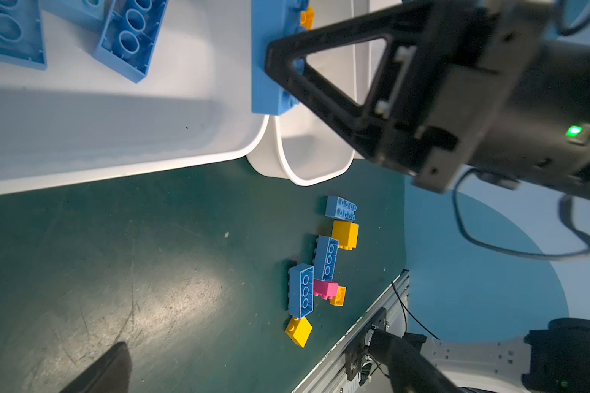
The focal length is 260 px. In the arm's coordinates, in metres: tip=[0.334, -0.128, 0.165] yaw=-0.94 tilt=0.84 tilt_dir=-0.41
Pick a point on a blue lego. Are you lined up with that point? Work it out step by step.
Blue lego: pixel (3, 18)
Where the gripper would land if lowered straight down: (119, 256)
Gap right in the image: about -0.058 m
Gap up in the image: about 0.140 m
Image right, in the arm's axes = (cos(yaw), sin(yaw)) = (cos(-0.94), sin(-0.94)) = (0.590, -0.808)
Image up, in the arm's axes = (-sin(yaw), cos(yaw)) = (0.808, 0.590)
Move = gap right * image right + gap up * image up = -0.058 * (0.590, -0.808) + 0.140 * (0.808, 0.590) = (0.079, 0.129) m
New position = tip + move = (0.334, -0.128) + (0.079, 0.129) = (0.413, 0.001) m
Length of the move = sqrt(0.079^2 + 0.129^2) = 0.151 m
Lined up (within 0.02 m)? 0.151 >= 0.02, so no
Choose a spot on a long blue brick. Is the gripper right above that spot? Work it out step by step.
Long blue brick: pixel (302, 272)
Where the gripper would land if lowered straight down: (119, 256)
Gap right in the image: about 0.223 m
Gap up in the image: about -0.063 m
Image right, in the arm's axes = (cos(yaw), sin(yaw)) = (cos(-0.94), sin(-0.94)) = (0.590, -0.808)
Image up, in the arm's axes = (-sin(yaw), cos(yaw)) = (0.808, 0.590)
Move = gap right * image right + gap up * image up = 0.223 * (0.590, -0.808) + (-0.063) * (0.808, 0.590) = (0.081, -0.217) m
New position = tip + move = (0.334, -0.128) + (0.081, -0.217) = (0.415, -0.345) m
Length of the move = sqrt(0.081^2 + (-0.217)^2) = 0.232 m
Lined up (within 0.02 m)? 0.232 >= 0.02, so no
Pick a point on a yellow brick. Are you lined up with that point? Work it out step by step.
Yellow brick: pixel (300, 327)
Where the gripper would land if lowered straight down: (119, 256)
Gap right in the image: about 0.227 m
Gap up in the image: about -0.141 m
Image right, in the arm's axes = (cos(yaw), sin(yaw)) = (cos(-0.94), sin(-0.94)) = (0.590, -0.808)
Image up, in the arm's axes = (-sin(yaw), cos(yaw)) = (0.808, 0.590)
Move = gap right * image right + gap up * image up = 0.227 * (0.590, -0.808) + (-0.141) * (0.808, 0.590) = (0.020, -0.267) m
New position = tip + move = (0.334, -0.128) + (0.020, -0.267) = (0.354, -0.395) m
Length of the move = sqrt(0.020^2 + (-0.267)^2) = 0.268 m
Lined up (within 0.02 m)? 0.268 >= 0.02, so no
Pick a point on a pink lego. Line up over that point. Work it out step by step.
Pink lego: pixel (325, 289)
Where the gripper would land if lowered straight down: (119, 256)
Gap right in the image: about 0.276 m
Gap up in the image: about -0.100 m
Image right, in the arm's axes = (cos(yaw), sin(yaw)) = (cos(-0.94), sin(-0.94)) = (0.590, -0.808)
Image up, in the arm's axes = (-sin(yaw), cos(yaw)) = (0.808, 0.590)
Move = gap right * image right + gap up * image up = 0.276 * (0.590, -0.808) + (-0.100) * (0.808, 0.590) = (0.082, -0.282) m
New position = tip + move = (0.334, -0.128) + (0.082, -0.282) = (0.416, -0.410) m
Length of the move = sqrt(0.082^2 + (-0.282)^2) = 0.294 m
Lined up before moving (within 0.02 m)? 0.294 >= 0.02, so no
